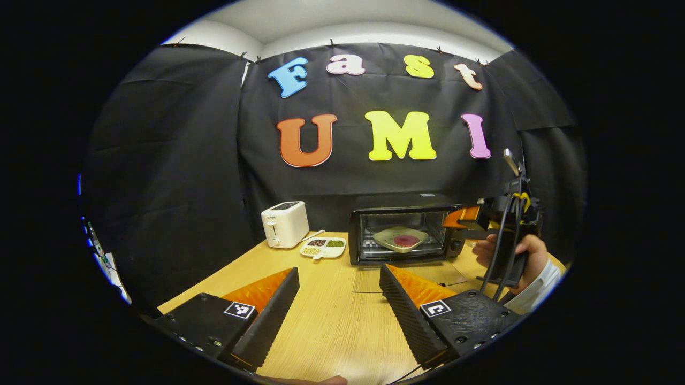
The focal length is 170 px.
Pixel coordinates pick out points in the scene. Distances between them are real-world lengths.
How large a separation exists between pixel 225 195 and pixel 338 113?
714 millimetres

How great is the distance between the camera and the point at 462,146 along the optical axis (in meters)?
0.667

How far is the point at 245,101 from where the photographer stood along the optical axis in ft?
2.295

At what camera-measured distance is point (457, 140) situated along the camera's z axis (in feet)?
2.205

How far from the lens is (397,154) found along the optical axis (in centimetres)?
74.3

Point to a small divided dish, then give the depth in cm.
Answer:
(322,247), 55.4 cm

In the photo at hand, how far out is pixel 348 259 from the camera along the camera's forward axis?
1.614 ft

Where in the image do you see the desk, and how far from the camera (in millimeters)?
(332, 321), 239 millimeters

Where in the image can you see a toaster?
(284, 224)

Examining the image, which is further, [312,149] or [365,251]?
[312,149]

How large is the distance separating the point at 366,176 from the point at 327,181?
17.9 centimetres

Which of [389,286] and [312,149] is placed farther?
[312,149]

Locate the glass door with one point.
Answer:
(371, 281)

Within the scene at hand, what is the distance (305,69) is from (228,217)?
3.332 ft

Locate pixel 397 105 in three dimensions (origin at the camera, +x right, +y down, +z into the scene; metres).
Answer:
(0.294, -0.524, 0.731)

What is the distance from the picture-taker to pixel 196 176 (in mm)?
530

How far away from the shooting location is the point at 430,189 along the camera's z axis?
0.728 m

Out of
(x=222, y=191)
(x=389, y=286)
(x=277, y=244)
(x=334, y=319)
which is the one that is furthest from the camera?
(x=222, y=191)

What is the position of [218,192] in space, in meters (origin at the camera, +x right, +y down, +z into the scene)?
(-0.559, -0.017, 0.640)

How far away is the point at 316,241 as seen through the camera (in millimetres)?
594

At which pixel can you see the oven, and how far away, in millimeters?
[402,229], 550 millimeters

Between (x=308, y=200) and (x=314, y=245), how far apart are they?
28.9cm
